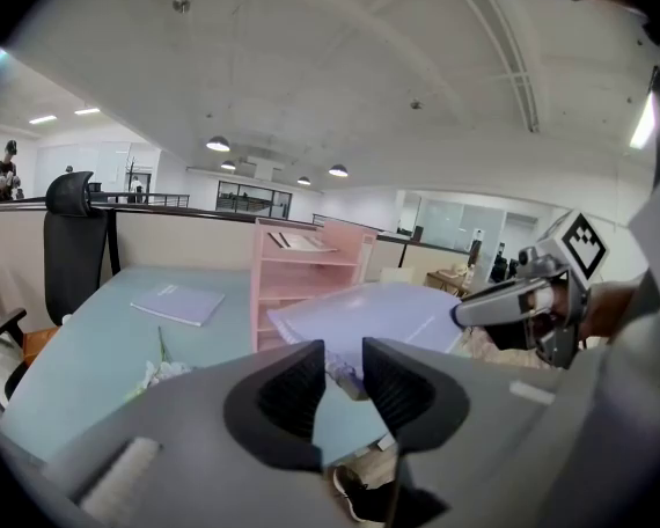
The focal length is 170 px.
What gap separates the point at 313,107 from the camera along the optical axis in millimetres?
2880

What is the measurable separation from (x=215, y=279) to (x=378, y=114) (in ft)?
13.36

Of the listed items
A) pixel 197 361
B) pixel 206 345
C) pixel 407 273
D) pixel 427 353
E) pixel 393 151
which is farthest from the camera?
pixel 393 151

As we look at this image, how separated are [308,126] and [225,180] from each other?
12.351ft

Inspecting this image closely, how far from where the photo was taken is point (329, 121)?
10.841ft

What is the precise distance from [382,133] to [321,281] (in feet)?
14.81

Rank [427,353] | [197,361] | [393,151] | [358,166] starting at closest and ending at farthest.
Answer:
[427,353] → [197,361] → [393,151] → [358,166]

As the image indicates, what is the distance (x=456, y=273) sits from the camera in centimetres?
174.8

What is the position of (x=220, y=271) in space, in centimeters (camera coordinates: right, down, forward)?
(-50.6, 3.9, 73.5)

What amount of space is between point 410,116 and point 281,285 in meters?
4.12

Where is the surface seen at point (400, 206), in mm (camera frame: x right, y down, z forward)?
(1919, -1569, 4398)

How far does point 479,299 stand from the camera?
147mm

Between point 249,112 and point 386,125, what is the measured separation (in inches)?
126.24

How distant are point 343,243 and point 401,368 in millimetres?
462

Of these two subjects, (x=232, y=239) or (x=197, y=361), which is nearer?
(x=197, y=361)

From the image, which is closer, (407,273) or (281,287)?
(281,287)

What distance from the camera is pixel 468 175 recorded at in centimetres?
249.3

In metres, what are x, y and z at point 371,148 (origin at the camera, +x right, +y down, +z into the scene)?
(1.129, -3.212, 4.186)

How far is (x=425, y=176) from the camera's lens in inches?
125.57

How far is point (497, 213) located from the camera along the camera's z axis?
10.750 feet

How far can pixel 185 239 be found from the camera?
2.105ft

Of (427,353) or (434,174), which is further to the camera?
(434,174)

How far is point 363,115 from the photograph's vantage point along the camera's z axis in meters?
2.92
